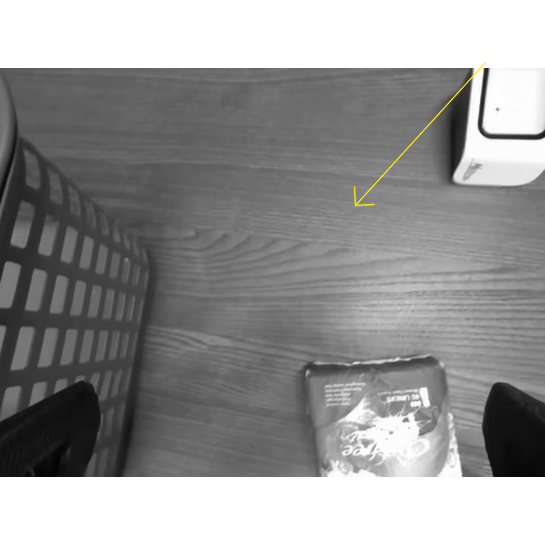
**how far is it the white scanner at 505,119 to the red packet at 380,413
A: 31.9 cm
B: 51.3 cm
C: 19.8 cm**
A: 31.9 cm

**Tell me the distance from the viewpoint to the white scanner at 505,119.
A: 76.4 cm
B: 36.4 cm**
B: 36.4 cm

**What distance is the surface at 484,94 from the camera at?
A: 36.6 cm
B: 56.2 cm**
A: 36.6 cm

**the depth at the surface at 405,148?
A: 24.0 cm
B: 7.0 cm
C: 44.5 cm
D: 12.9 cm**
C: 44.5 cm

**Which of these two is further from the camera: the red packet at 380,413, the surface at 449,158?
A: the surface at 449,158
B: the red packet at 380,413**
A: the surface at 449,158

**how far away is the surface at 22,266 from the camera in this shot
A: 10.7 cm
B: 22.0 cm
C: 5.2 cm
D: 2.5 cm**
B: 22.0 cm

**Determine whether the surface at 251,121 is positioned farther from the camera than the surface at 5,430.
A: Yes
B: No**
A: Yes

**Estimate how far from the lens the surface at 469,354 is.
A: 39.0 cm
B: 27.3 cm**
A: 39.0 cm

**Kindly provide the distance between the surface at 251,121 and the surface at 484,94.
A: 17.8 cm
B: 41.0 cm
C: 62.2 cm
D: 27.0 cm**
D: 27.0 cm

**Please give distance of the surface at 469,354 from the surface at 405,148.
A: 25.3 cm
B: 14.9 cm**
A: 25.3 cm

